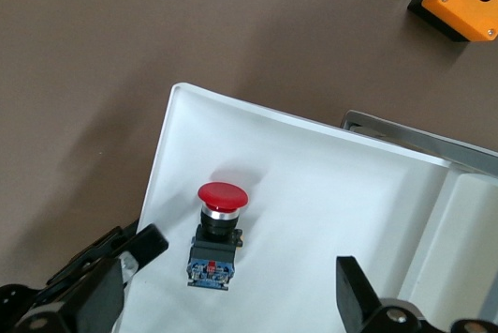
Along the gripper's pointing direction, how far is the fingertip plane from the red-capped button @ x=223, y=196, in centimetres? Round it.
Roughly 10 centimetres.
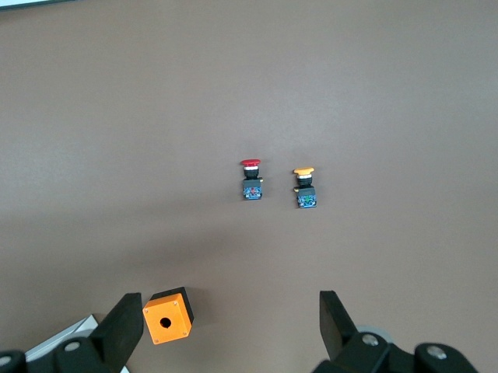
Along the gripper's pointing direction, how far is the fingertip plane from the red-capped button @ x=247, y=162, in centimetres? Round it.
Roughly 43 centimetres.
